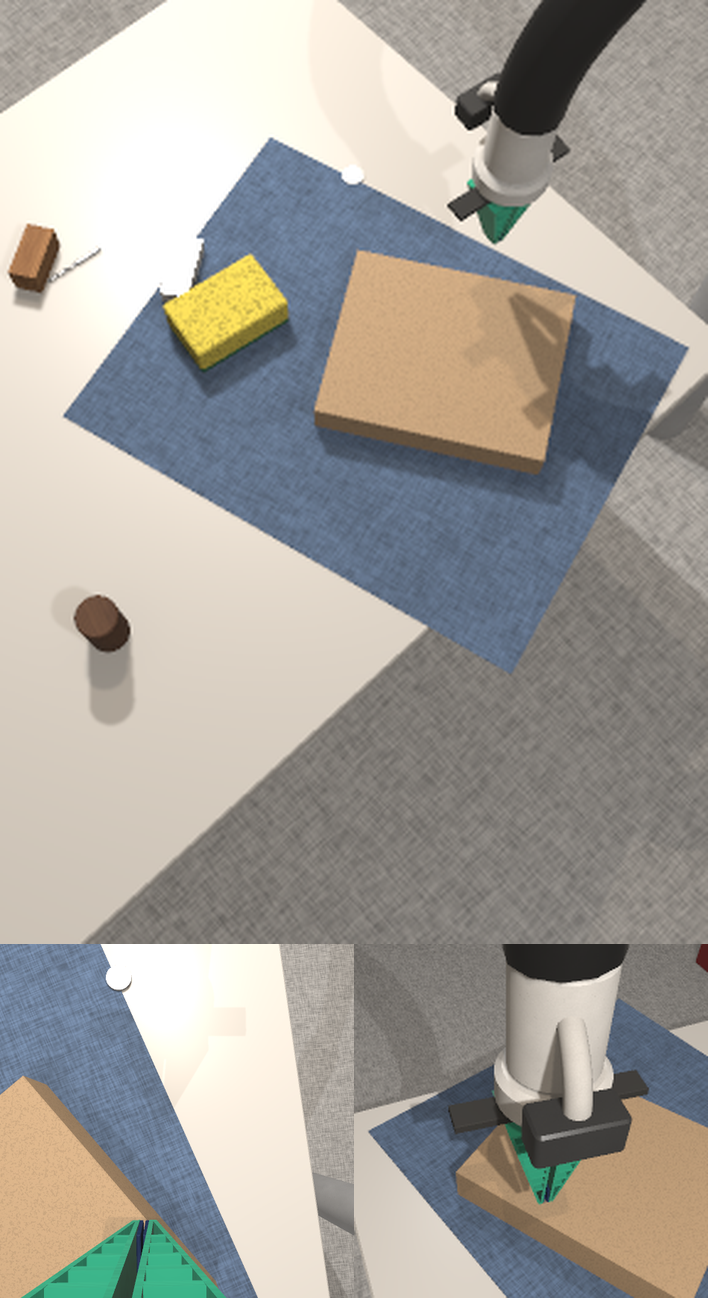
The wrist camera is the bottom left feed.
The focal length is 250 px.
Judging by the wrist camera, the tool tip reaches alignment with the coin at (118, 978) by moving up.
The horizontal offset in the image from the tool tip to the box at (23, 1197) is 9.1 centimetres to the left.
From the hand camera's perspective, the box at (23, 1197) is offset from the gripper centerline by 0.2 centimetres up.
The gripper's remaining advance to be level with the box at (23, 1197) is 5.7 centimetres.
